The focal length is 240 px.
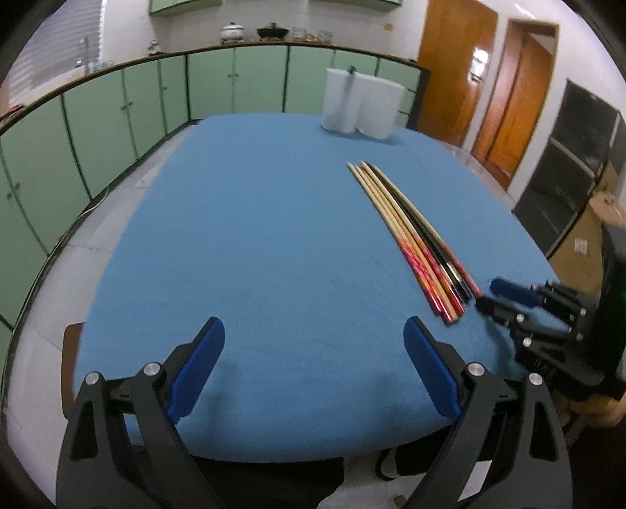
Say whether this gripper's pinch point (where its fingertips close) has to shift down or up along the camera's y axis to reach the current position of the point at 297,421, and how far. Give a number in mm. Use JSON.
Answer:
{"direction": "down", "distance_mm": 58}

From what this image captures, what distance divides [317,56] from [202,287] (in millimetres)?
2071

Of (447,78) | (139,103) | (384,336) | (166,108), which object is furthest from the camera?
(447,78)

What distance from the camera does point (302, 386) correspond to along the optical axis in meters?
0.127

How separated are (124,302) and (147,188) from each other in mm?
1307

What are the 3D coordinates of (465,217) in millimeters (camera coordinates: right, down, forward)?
(204, -54, 278)

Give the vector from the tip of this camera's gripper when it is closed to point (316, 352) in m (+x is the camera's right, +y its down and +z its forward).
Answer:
(0.001, 0.025, 0.012)

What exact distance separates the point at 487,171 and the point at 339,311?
2.809 m

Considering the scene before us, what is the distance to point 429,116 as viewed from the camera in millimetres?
2178

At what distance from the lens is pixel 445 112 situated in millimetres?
2104

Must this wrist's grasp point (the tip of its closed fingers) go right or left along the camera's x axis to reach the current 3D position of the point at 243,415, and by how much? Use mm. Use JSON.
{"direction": "left", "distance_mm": 40}

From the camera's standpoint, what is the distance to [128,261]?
167 millimetres

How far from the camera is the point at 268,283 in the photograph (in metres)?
0.174

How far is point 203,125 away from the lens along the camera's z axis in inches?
15.77

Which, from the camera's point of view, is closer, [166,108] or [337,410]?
[337,410]

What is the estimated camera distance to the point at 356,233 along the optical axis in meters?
0.222

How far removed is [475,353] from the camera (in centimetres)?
14.8

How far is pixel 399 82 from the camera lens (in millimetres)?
1545

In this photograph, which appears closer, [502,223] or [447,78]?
[502,223]

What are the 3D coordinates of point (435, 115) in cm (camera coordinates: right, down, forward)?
(139.0, -161.8, 216.0)

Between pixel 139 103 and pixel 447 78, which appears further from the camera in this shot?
pixel 447 78

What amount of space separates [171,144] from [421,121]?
2.543m

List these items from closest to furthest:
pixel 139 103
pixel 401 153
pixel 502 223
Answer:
pixel 502 223, pixel 401 153, pixel 139 103

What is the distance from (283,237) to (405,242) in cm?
11.4

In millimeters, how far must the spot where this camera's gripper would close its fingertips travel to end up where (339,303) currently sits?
43

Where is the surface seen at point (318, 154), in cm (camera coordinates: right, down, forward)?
(0.6, -15.1, 33.4)

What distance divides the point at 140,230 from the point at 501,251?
1.366 feet
